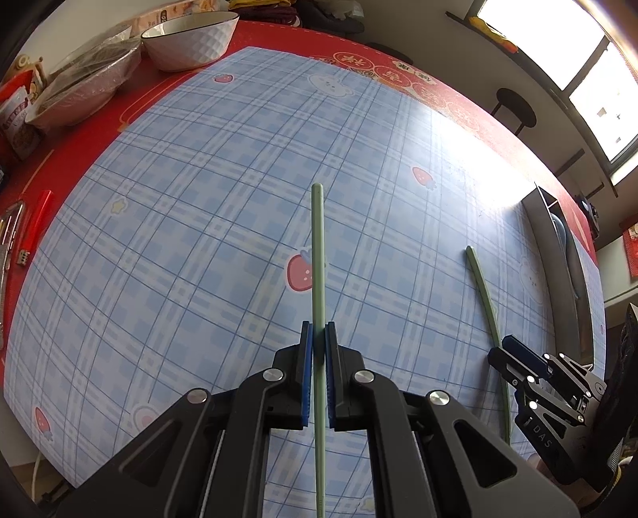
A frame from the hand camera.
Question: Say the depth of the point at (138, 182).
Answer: 15.6 cm.

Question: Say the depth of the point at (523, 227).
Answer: 24.2 cm.

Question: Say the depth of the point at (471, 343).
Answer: 16.5 cm.

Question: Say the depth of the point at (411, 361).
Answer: 15.1 cm.

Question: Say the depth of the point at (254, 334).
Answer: 13.8 cm.

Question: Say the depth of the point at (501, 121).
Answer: 79.6 cm.

